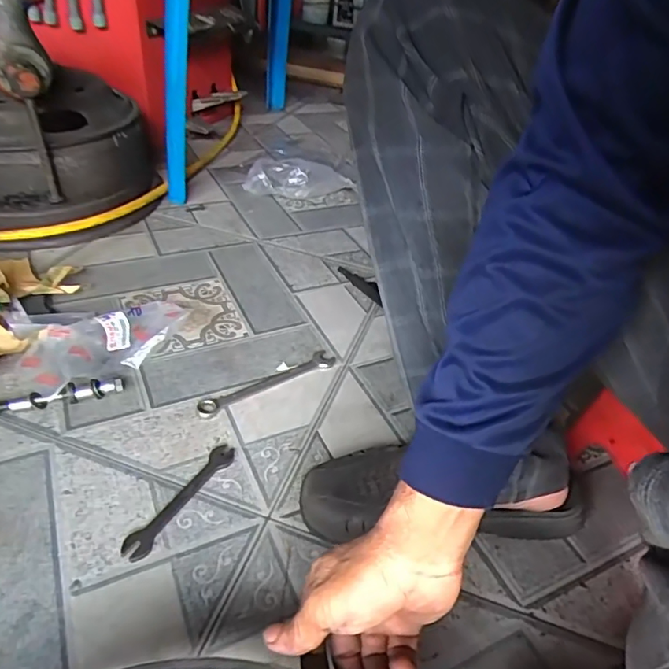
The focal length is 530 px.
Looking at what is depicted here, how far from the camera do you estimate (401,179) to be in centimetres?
39.6

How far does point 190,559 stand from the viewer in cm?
48.6

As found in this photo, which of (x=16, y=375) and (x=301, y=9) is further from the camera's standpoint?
(x=301, y=9)

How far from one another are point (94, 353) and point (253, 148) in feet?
2.79

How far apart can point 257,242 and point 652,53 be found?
0.78 meters

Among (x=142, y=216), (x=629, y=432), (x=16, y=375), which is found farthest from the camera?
(x=142, y=216)

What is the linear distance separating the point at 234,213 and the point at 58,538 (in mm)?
691

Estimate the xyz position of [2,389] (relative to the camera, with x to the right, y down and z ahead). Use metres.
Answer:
(-0.392, 0.066, 0.623)

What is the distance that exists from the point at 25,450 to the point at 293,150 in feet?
3.05

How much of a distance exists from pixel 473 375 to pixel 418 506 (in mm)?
87

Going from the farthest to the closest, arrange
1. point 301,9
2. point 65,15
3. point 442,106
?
point 301,9
point 65,15
point 442,106

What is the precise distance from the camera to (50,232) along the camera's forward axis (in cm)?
89.1

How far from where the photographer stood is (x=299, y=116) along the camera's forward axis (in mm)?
1554

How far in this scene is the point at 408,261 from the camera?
1.479 feet

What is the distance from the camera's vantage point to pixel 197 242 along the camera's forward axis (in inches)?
36.70

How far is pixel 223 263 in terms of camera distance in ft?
2.88

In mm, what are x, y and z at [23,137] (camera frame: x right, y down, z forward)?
(-472, -299, 799)

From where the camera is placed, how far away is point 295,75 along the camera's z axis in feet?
5.84

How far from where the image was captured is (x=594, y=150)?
260mm

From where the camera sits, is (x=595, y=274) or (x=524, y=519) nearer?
(x=595, y=274)

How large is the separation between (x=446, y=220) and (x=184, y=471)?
0.37 m

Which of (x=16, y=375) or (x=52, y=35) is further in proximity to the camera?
(x=52, y=35)

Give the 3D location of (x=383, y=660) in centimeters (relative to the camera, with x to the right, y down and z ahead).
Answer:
(3.4, 22.6, 36.5)
